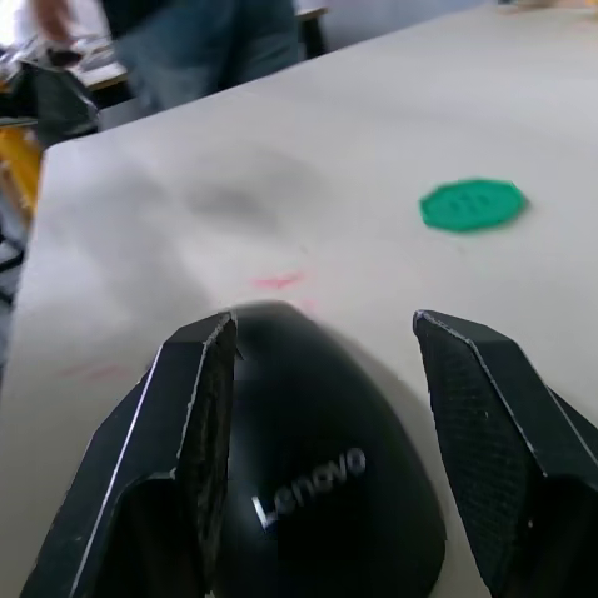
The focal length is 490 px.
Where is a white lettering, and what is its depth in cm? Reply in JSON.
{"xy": [312, 483], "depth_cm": 10.9}
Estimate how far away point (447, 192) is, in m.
0.24
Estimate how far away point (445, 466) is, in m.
0.09
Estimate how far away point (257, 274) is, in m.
0.24
